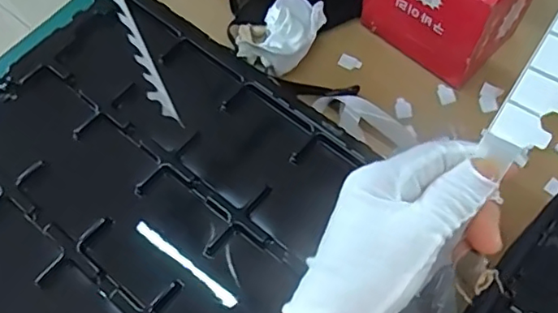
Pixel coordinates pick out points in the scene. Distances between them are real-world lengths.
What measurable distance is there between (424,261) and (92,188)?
33.4 cm

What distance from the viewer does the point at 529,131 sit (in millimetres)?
290

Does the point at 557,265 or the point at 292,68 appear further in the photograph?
the point at 292,68

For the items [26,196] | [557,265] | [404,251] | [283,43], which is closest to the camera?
[404,251]

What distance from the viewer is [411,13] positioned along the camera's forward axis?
619 mm

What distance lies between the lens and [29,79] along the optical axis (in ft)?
1.747

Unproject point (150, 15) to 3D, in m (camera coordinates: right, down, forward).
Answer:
(-0.119, -0.132, 0.535)

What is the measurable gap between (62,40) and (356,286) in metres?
0.393

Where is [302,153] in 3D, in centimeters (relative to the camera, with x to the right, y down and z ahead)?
(2.0, -0.2, 47.8)

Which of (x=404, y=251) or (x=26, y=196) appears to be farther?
(x=26, y=196)

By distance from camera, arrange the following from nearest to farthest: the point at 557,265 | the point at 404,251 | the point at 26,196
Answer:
the point at 404,251
the point at 557,265
the point at 26,196

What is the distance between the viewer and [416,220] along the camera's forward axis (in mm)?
280

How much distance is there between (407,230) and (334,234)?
0.126 ft

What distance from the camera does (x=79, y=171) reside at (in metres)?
0.509

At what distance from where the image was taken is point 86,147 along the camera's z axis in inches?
20.16

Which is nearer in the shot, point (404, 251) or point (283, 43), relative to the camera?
point (404, 251)

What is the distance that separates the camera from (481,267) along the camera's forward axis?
0.975ft

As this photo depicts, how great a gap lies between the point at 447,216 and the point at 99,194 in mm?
334

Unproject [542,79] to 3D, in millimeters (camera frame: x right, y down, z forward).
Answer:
(133, -39, 289)

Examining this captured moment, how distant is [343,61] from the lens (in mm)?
686

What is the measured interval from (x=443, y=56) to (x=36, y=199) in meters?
0.431

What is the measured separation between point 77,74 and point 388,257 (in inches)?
14.89

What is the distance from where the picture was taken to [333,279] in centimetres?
28.6
